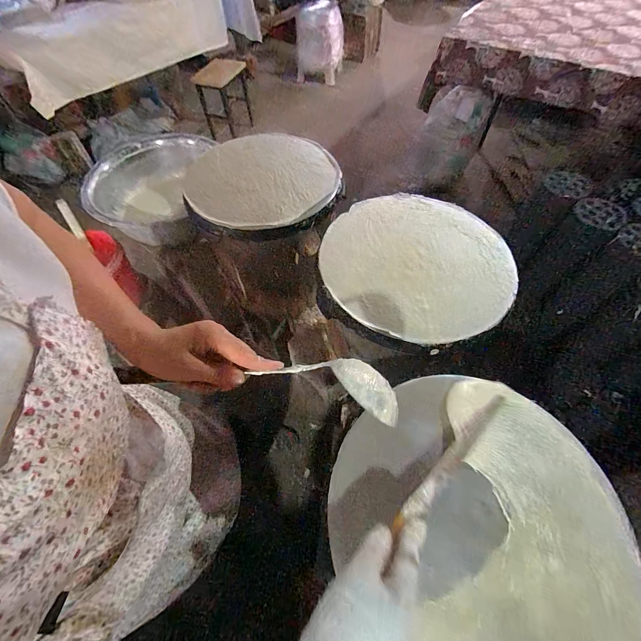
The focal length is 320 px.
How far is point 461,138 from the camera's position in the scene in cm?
200.1

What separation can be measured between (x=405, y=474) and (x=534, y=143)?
2249mm

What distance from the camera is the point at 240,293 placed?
1.010 metres

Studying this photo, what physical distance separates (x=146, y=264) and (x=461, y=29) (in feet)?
5.548

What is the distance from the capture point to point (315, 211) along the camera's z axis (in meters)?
0.731

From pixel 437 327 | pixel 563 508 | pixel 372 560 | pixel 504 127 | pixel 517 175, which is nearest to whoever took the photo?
pixel 372 560

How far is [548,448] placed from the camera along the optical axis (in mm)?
453

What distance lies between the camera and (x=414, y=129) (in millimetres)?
2191

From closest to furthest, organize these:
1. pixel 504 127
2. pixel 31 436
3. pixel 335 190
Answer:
1. pixel 31 436
2. pixel 335 190
3. pixel 504 127

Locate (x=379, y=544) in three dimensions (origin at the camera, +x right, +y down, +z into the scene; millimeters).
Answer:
(63, 242, 345)

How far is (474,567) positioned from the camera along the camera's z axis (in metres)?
0.378

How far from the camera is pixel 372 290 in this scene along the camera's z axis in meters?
0.597

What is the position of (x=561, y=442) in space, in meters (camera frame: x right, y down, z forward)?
(0.345, 0.175, 0.458)

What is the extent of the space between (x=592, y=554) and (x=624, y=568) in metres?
0.036

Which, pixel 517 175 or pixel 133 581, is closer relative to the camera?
pixel 133 581

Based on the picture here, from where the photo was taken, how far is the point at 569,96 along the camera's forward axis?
124.9cm

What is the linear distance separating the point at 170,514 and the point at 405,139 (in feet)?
8.335

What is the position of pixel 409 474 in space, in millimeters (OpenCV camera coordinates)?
(119, 206, 429)

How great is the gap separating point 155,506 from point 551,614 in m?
0.480

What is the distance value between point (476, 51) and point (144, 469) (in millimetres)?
1807

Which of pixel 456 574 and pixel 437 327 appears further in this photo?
pixel 437 327

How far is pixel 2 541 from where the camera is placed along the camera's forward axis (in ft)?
0.557

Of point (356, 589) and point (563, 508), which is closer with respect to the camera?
point (356, 589)
